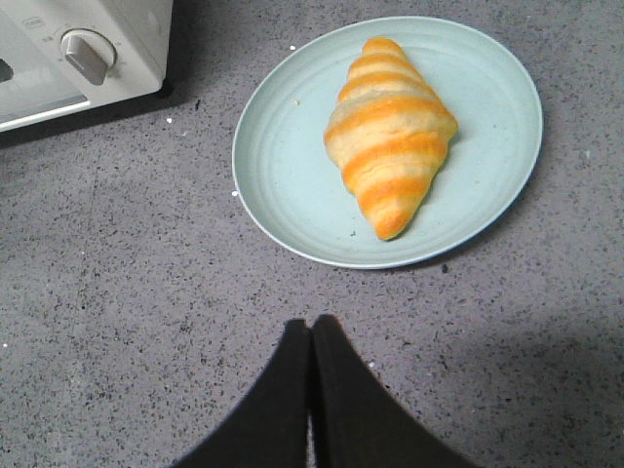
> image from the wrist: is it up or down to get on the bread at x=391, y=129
Up
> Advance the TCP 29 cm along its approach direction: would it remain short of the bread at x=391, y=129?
Nope
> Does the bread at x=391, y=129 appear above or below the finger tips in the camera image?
Above
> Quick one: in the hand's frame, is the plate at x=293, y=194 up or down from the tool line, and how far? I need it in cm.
2.8 cm down
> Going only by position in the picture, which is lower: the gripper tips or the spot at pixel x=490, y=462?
The spot at pixel x=490, y=462
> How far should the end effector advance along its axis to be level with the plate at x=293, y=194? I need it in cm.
22.5 cm
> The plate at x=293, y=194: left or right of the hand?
Left
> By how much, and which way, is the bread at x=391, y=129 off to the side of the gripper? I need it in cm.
4.8 cm to the right
